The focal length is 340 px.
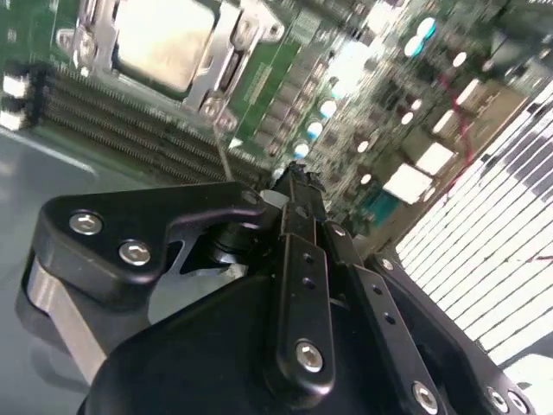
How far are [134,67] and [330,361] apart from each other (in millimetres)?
174

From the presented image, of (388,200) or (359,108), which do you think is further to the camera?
(388,200)

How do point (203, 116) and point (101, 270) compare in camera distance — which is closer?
point (101, 270)

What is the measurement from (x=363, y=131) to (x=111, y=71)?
0.471ft

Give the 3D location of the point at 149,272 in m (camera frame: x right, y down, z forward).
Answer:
(-0.025, 0.013, 0.068)

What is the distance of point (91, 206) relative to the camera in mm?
75

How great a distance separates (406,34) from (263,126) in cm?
8.9

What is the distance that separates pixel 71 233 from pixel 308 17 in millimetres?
155

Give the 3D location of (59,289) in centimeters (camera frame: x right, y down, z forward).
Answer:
(-4.3, 1.7, 6.8)

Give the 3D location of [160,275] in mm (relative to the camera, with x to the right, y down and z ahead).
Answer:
(-24, 14, 70)

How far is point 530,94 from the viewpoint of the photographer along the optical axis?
6.17 inches

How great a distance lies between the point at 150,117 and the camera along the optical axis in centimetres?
19.8

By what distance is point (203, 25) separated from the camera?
0.547ft

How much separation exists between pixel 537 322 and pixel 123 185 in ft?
0.708

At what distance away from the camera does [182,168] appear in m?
0.216

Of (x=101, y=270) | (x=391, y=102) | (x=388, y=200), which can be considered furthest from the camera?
(x=388, y=200)

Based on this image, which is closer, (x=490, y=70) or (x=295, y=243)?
(x=295, y=243)

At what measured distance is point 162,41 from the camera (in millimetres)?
170

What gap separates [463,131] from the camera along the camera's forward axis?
185 millimetres

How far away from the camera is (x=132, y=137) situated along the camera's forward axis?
20.5cm

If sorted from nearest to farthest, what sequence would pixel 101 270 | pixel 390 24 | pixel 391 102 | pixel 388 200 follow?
pixel 101 270 < pixel 390 24 < pixel 391 102 < pixel 388 200

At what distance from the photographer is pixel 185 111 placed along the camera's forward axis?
19.4 cm

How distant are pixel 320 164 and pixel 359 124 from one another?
0.110ft
